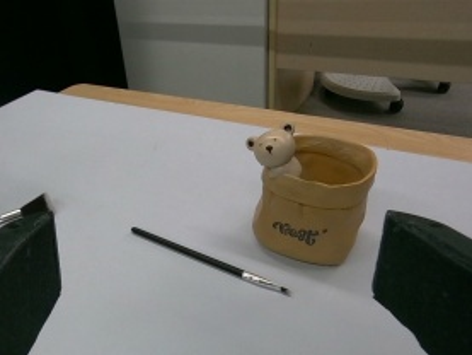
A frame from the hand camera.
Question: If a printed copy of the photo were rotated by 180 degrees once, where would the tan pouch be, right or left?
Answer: Left

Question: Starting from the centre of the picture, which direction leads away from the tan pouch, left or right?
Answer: Left

